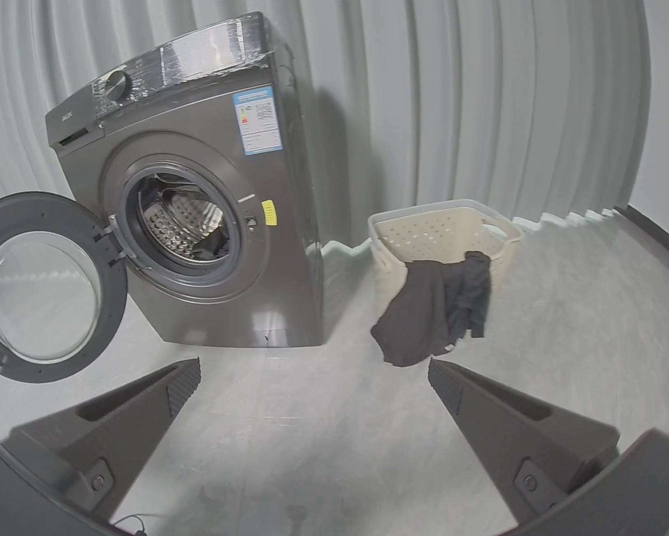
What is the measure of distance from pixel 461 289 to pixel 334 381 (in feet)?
1.389

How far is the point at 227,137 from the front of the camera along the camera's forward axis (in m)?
0.370

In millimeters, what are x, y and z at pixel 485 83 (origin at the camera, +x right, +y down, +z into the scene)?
(633, -712, 741)

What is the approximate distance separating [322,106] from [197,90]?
620 millimetres

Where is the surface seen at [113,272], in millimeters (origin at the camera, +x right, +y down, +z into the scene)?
(-564, 27, 484)

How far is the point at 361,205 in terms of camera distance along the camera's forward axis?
1058mm

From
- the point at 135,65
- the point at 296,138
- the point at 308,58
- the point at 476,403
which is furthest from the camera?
the point at 308,58

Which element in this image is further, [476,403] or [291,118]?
[291,118]

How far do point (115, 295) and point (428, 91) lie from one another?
4.134 ft

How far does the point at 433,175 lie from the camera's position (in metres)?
0.993

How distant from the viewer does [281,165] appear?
412mm

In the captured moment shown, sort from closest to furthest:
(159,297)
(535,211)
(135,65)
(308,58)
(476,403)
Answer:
(476,403)
(135,65)
(159,297)
(308,58)
(535,211)

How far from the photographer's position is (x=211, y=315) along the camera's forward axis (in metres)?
0.669

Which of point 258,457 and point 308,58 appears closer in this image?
point 258,457

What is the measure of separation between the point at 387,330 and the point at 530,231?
115.0 cm

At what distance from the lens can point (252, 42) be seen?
10.67 inches

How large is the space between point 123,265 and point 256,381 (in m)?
0.507

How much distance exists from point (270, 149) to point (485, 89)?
3.157 ft

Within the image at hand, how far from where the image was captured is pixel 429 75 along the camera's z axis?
0.750 metres

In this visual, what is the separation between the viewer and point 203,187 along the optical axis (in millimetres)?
431

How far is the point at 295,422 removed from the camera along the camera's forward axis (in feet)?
1.955

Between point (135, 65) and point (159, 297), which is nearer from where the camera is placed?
point (135, 65)

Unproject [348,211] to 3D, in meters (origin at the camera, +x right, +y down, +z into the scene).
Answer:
(0.062, -0.241, 1.046)
